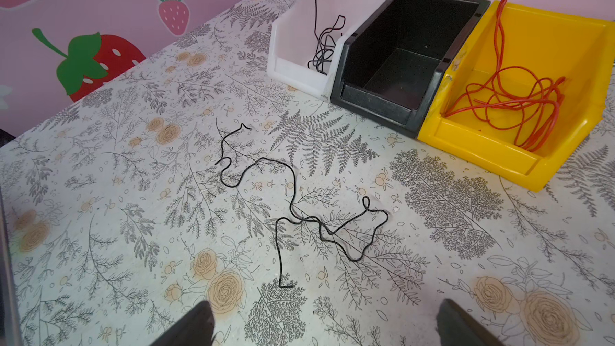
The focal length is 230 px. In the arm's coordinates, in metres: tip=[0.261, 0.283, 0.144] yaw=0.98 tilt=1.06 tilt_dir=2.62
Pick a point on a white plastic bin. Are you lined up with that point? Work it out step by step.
White plastic bin: at (353, 0)
Where the gripper would land if it went straight down: (342, 331)
Offset right in the picture ≈ 0.042 m
Offset up in the picture ≈ 0.422 m
Picture right, in the arm's axes = (cos(yaw), sin(yaw)) = (cos(0.98), sin(0.98)) = (0.557, 0.830)
Picture up, in the arm's axes = (-sin(yaw), cos(yaw)) = (-0.830, 0.557)
Move = offset right × picture right + offset up × picture up = 0.042 × (0.557, 0.830) + 0.422 × (-0.830, 0.557) = (-0.327, 0.270) m
Goal = tip + move = (0.261, 0.283) + (-0.327, 0.270) = (-0.066, 0.553) m
Distance to move = √((-0.327)² + 0.270²) = 0.424 m
Lined up (within 0.02 m)? 0.424 ≥ 0.02, so no
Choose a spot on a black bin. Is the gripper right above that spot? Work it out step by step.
Black bin: at (399, 53)
Where the gripper would land if it went straight down: (342, 331)
Offset right in the picture ≈ 0.110 m
Offset up in the picture ≈ 0.360 m
Picture right, in the arm's axes = (cos(yaw), sin(yaw)) = (cos(0.98), sin(0.98)) = (0.557, 0.830)
Picture up, in the arm's axes = (-sin(yaw), cos(yaw)) = (-0.830, 0.557)
Move = offset right × picture right + offset up × picture up = 0.110 × (0.557, 0.830) + 0.360 × (-0.830, 0.557) = (-0.238, 0.292) m
Goal = tip + move = (0.261, 0.283) + (-0.238, 0.292) = (0.023, 0.575) m
Distance to move = √((-0.238)² + 0.292²) = 0.377 m
Lined up (within 0.02 m)? 0.377 ≥ 0.02, so no
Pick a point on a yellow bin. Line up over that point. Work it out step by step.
Yellow bin: at (557, 44)
Where the gripper would land if it went straight down: (342, 331)
Offset right in the picture ≈ 0.260 m
Offset up in the picture ≈ 0.255 m
Picture right, in the arm's axes = (cos(yaw), sin(yaw)) = (cos(0.98), sin(0.98)) = (0.557, 0.830)
Picture up, in the arm's axes = (-sin(yaw), cos(yaw)) = (-0.830, 0.557)
Move = offset right × picture right + offset up × picture up = 0.260 × (0.557, 0.830) + 0.255 × (-0.830, 0.557) = (-0.067, 0.358) m
Goal = tip + move = (0.261, 0.283) + (-0.067, 0.358) = (0.194, 0.641) m
Distance to move = √((-0.067)² + 0.358²) = 0.364 m
Lined up already (within 0.02 m)? 0.364 ≥ 0.02, so no
